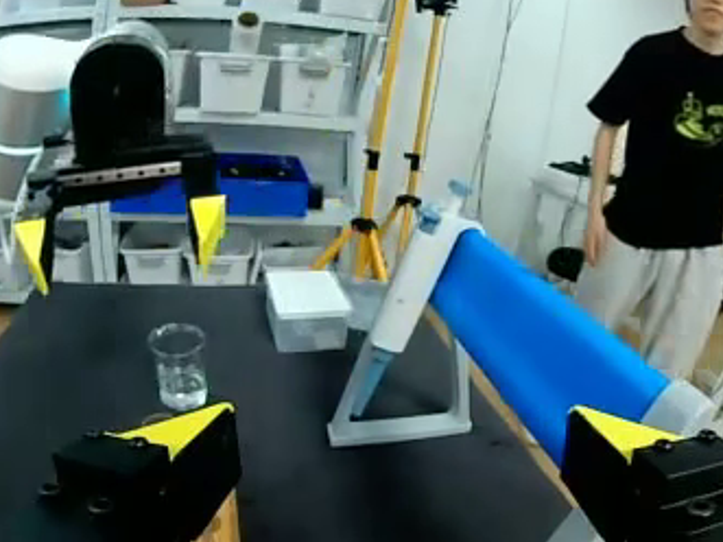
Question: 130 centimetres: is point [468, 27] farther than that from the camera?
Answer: yes

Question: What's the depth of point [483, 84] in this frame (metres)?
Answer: approx. 2.441 metres

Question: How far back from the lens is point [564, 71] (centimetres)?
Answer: approx. 251.1 centimetres

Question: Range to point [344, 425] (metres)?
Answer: approx. 0.476 metres

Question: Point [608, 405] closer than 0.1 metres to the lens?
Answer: no

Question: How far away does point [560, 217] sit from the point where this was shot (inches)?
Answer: approx. 115.2 inches

